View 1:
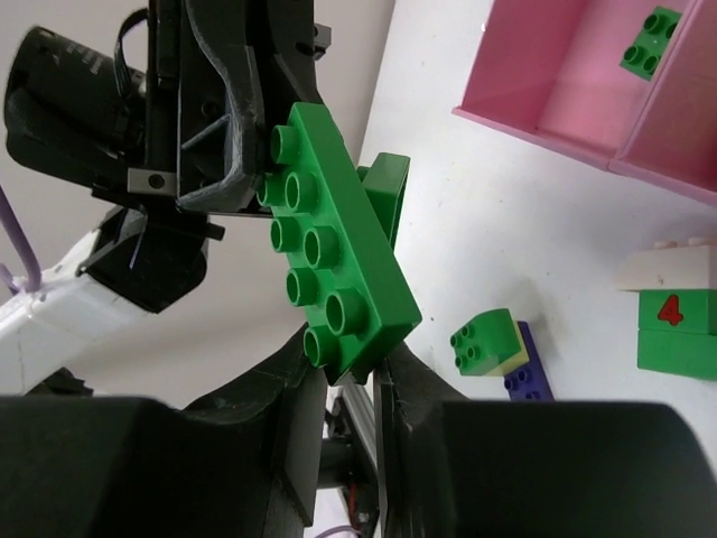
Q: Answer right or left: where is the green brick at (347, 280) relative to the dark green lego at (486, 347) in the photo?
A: left
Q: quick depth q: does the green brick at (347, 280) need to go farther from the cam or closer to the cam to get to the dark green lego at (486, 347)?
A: farther
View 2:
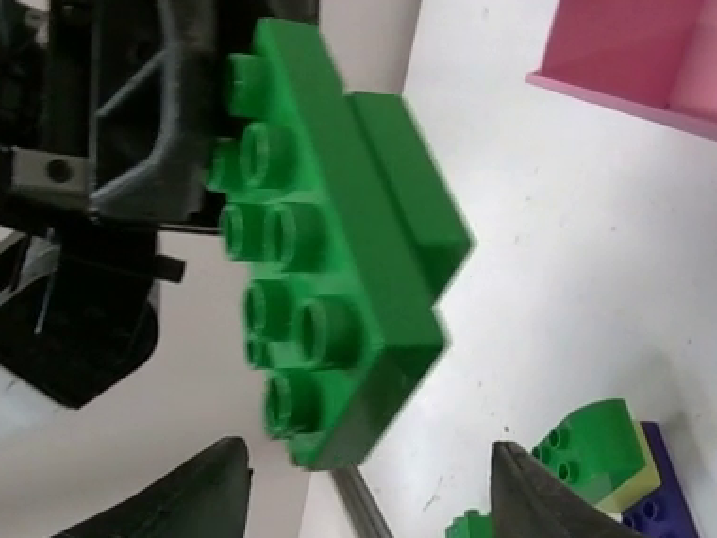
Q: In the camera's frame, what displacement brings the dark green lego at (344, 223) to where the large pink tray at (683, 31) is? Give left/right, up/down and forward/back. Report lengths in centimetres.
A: right 13.5 cm, up 12.9 cm and forward 23.1 cm
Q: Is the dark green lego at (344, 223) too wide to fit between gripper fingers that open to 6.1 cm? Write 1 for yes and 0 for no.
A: 0
